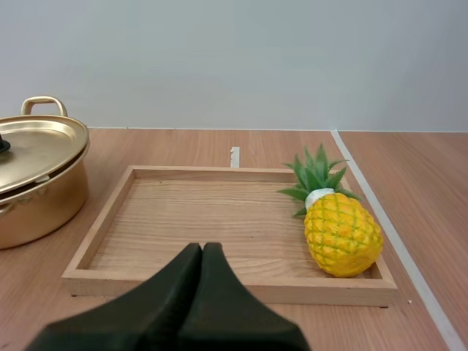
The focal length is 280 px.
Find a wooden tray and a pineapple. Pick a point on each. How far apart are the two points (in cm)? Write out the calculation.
Wooden tray: pixel (161, 208), depth ≈ 30.7 cm
Pineapple: pixel (344, 235), depth ≈ 20.8 cm
Difference across the image ≈ 16.0 cm
Depth difference = 30.7 − 20.8 = 9.9 cm
Total distance = √(difference across the image² + depth difference²) = √(16.0² + 9.9²) = 18.8 cm
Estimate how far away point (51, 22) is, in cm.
38.2
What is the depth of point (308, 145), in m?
0.437
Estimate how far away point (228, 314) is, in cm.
6.0
